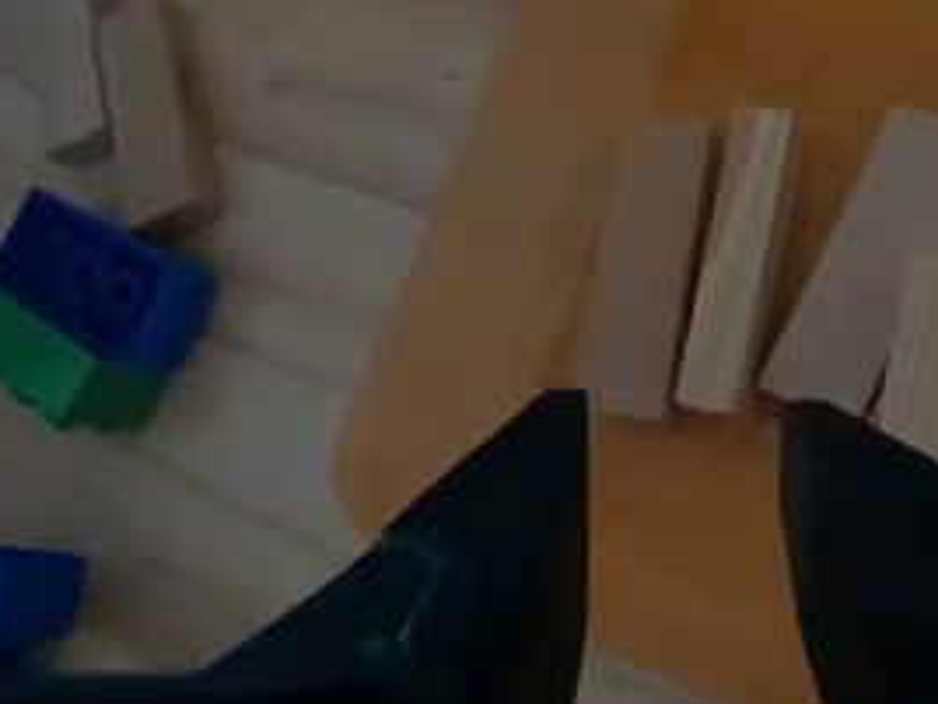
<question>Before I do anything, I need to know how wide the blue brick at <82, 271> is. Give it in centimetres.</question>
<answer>3.3 centimeters</answer>
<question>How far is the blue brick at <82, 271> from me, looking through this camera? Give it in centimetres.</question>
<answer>32.7 centimeters</answer>
